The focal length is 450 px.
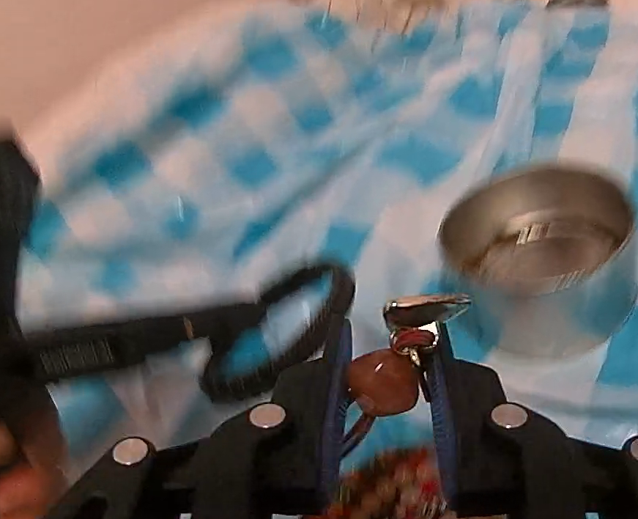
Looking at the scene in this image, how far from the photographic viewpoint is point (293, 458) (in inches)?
2.96

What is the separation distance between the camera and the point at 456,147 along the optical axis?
0.34 metres

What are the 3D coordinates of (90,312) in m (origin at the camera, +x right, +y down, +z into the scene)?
(-0.193, 0.047, 0.343)

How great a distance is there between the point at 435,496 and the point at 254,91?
45.6cm

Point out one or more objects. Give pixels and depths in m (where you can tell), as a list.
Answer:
- tin (540, 258): 0.225 m
- silver charm (423, 309)

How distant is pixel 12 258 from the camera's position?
0.17m

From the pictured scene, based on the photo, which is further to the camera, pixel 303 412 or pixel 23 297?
pixel 23 297

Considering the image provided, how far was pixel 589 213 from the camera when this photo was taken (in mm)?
206

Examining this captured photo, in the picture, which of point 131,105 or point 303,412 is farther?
point 131,105

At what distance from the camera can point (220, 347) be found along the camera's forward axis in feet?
0.68

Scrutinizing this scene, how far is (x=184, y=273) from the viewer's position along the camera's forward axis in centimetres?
39.9

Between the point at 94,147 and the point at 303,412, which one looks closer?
the point at 303,412

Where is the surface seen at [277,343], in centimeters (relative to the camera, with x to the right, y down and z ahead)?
(-2.8, 5.5, 29.3)

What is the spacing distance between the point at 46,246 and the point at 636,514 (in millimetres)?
466

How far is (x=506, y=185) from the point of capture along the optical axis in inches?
9.21

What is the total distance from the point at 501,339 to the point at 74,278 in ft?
1.19

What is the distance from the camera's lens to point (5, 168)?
0.521ft

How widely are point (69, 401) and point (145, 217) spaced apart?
18.9cm
